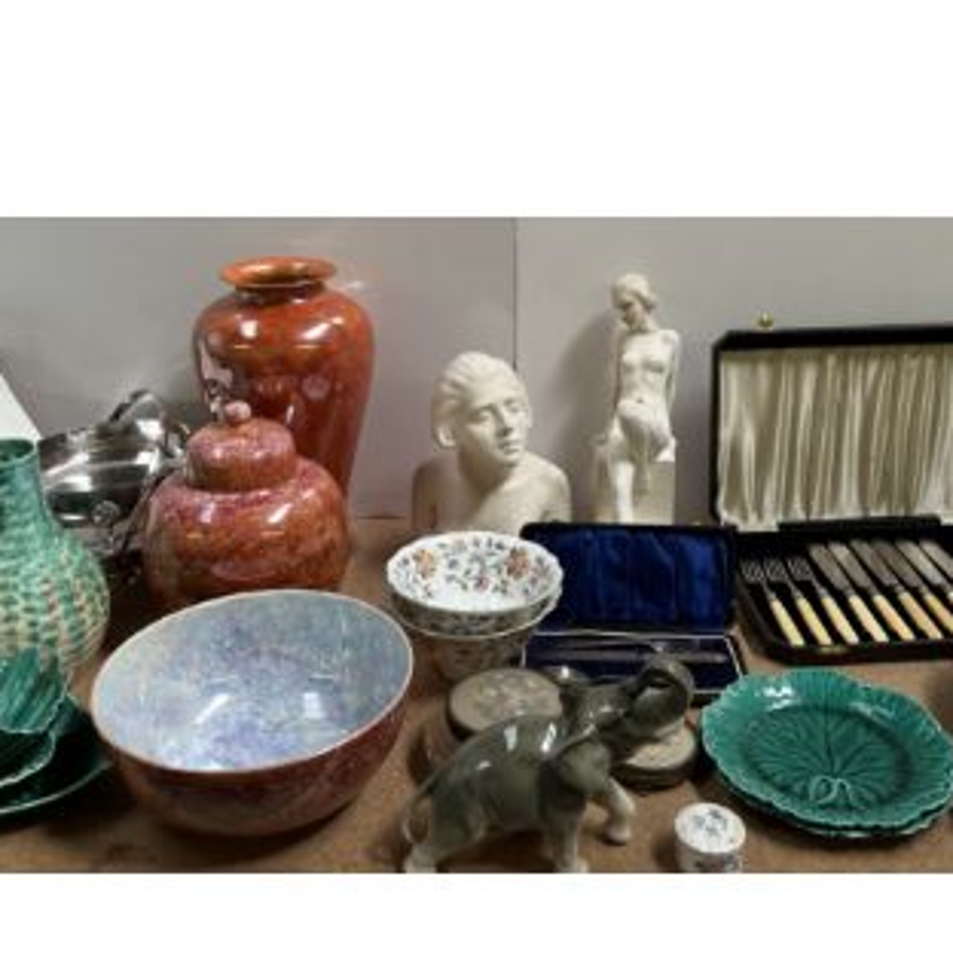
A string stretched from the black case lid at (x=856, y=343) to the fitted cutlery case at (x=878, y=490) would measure 0.2 m.
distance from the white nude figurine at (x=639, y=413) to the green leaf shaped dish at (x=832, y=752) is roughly 0.4 m
